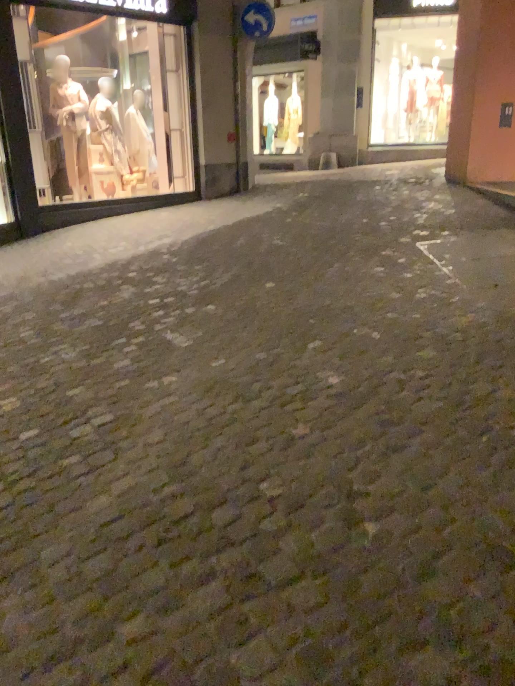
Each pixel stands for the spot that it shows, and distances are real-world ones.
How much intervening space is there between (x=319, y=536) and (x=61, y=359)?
2.26 metres

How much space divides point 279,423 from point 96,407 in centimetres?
96

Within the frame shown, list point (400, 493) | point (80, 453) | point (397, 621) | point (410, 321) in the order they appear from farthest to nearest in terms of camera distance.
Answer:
point (410, 321) > point (80, 453) > point (400, 493) > point (397, 621)

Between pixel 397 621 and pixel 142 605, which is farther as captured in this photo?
pixel 142 605

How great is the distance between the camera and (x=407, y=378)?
8.86 ft

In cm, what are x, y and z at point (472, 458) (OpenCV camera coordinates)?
(78, 44, 205)

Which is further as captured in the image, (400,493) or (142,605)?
(400,493)

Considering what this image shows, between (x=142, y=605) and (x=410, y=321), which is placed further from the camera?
(x=410, y=321)

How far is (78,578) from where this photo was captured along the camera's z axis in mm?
1721

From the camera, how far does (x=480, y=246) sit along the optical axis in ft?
16.0

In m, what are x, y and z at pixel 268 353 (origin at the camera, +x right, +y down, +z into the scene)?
(0.07, 0.10, 3.15)

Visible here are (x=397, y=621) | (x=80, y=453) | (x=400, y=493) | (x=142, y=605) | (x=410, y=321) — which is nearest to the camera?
(x=397, y=621)

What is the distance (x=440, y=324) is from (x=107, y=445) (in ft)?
6.54

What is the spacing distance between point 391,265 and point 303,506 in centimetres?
302

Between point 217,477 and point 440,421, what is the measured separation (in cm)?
93

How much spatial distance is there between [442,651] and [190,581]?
70 centimetres

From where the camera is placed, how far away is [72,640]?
1.51 metres

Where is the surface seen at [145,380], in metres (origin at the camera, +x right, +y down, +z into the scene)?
(-0.60, 0.24, 3.04)

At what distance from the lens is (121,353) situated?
3439 millimetres

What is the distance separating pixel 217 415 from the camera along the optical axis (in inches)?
102

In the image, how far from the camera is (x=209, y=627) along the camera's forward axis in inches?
58.8

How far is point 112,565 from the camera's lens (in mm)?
1754

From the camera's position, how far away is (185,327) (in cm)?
373
